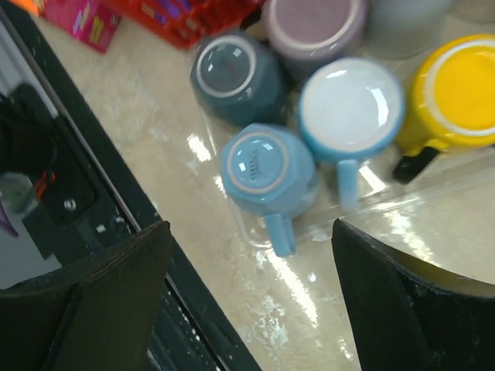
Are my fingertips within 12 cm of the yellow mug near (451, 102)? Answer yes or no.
no
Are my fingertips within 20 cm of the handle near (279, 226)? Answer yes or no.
yes
